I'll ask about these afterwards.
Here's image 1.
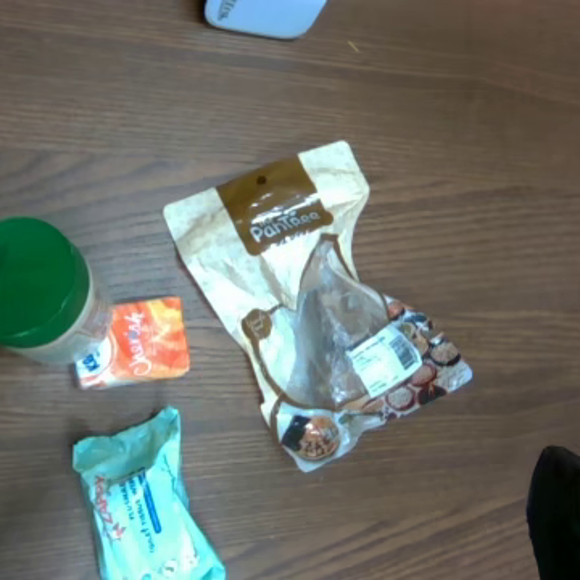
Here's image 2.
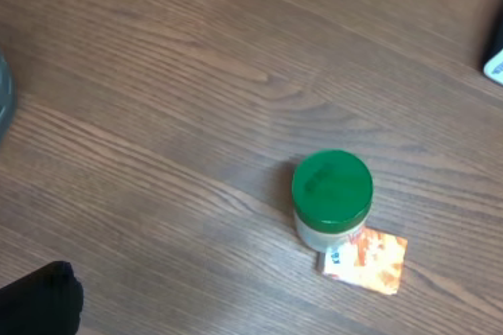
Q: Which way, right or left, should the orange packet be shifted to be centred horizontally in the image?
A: left
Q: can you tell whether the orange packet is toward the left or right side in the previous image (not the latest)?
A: left
